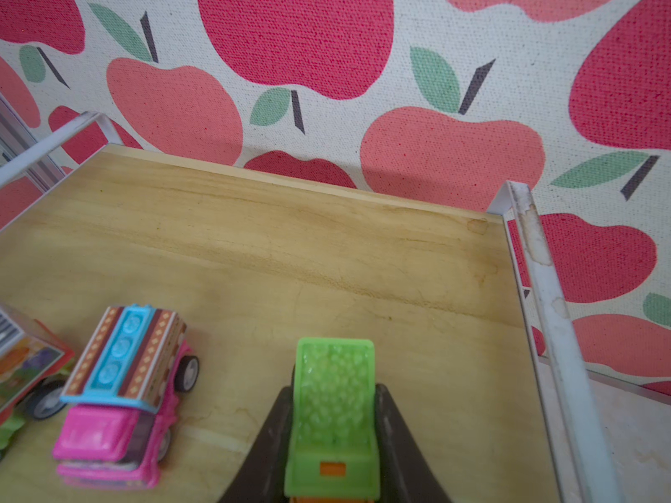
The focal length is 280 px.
### Fingertips to the green truck near x=332, y=423: how far (inches)?
0.6in

